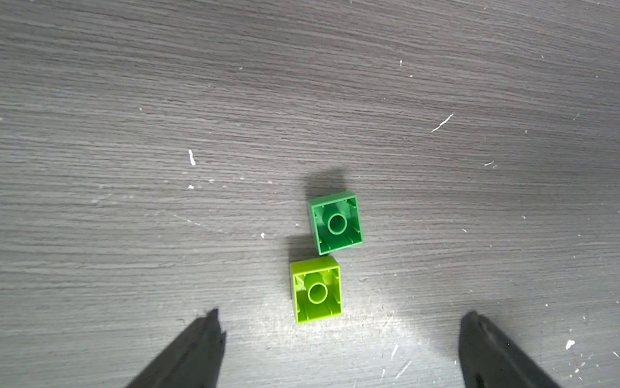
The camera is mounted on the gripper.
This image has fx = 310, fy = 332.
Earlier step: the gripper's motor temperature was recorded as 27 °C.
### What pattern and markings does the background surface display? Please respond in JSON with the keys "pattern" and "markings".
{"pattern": "streaked wood grain", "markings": "scattered white scratches and specks"}

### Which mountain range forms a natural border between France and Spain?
The Pyrenees form a natural border between France and Spain.

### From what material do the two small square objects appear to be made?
Hard, glossy plastic

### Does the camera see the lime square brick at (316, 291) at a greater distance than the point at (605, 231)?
Nope.

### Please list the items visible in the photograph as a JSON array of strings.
["dark green square block", "lime green square block", "grey wood-grain surface", "two dark gripper fingers"]

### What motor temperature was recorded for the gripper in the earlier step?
27 °C

